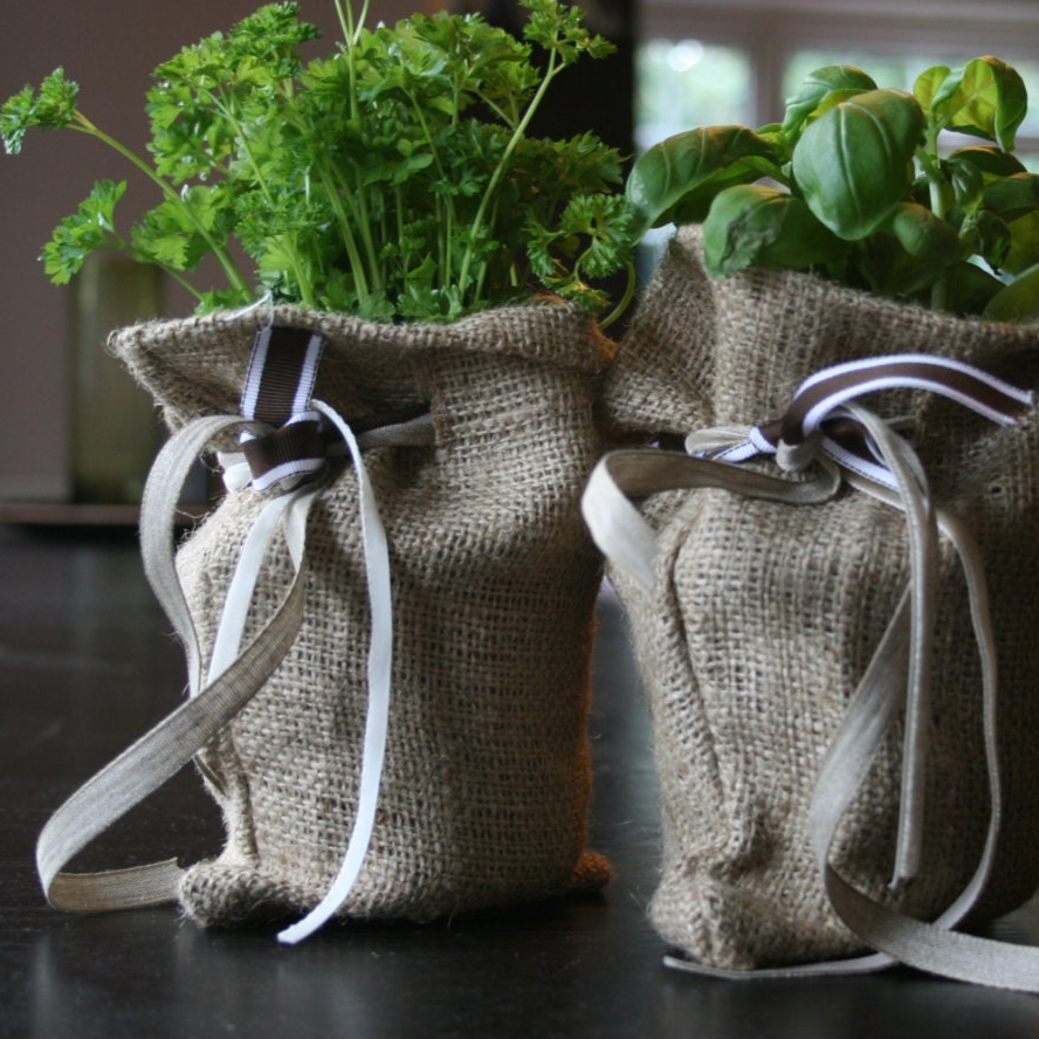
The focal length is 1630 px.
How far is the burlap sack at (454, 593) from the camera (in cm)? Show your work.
Edges: (353, 316), (353, 916)
True size ~ 16.4 cm
Size in the image = 916 - 316 = 600 px
Depth = focal length * true size / size in the image = 1630 * 16.4 / 600 = 44.6 cm
